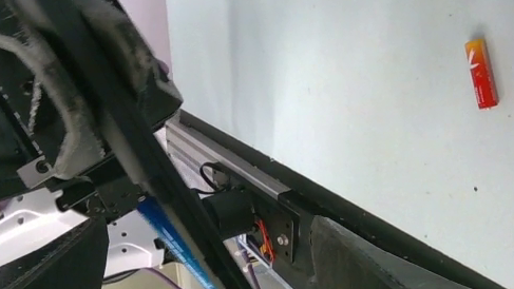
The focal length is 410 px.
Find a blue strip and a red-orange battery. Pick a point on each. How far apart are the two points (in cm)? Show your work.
Blue strip: pixel (150, 210), depth ≈ 13.9 cm
Red-orange battery: pixel (476, 47), depth ≈ 25.2 cm
Offset in the image plane ≈ 20.5 cm
Depth offset = 25.2 - 13.9 = 11.3 cm
Total distance = √(offset in the image plane² + depth offset²) = √(20.5² + 11.3²) = 23.4 cm
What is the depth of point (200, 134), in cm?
68.4
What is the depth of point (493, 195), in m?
0.272
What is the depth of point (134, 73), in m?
0.112
